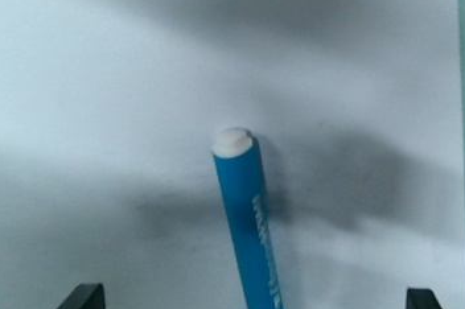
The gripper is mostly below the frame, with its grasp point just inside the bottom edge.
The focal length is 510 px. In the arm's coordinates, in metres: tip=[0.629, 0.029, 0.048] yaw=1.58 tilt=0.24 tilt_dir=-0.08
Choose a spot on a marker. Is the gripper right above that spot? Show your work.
Marker: at (254, 251)
Spot straight below the gripper: (267, 235)
Gap right in the image ≈ -0.005 m
Gap up in the image ≈ -0.006 m
Image right, in the arm's axes = (cos(yaw), sin(yaw)) = (cos(1.58), sin(1.58)) = (-0.009, 1.000)
Image up, in the arm's axes = (-sin(yaw), cos(yaw)) = (-1.000, -0.009)
Move = gap right × image right + gap up × image up = -0.005 × (-0.009, 1.000) + (-0.006) × (-1.000, -0.009) = (0.006, -0.005) m
Target = tip + move = (0.629, 0.029) + (0.006, -0.005) = (0.635, 0.024) m
Distance to move = √(0.006² + (-0.005)²) = 0.008 m
Lined up (within 0.02 m)? 0.008 < 0.02, so yes
